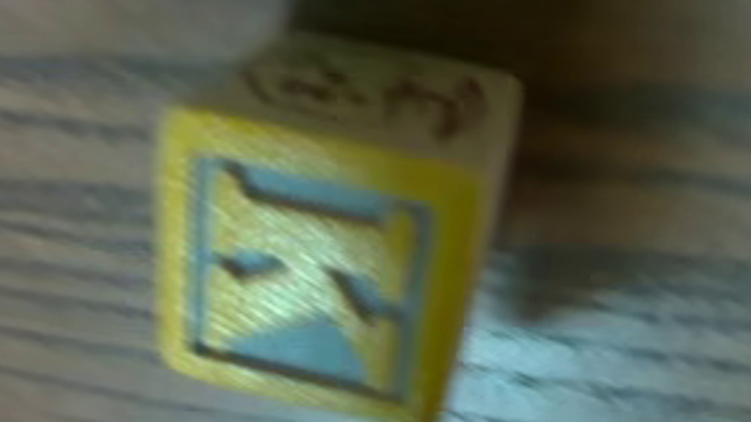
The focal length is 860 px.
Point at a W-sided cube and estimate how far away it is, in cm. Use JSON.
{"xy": [333, 162], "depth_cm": 7.7}
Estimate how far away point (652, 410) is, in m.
0.117
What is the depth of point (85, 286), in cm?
12.4
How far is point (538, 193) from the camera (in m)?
0.106
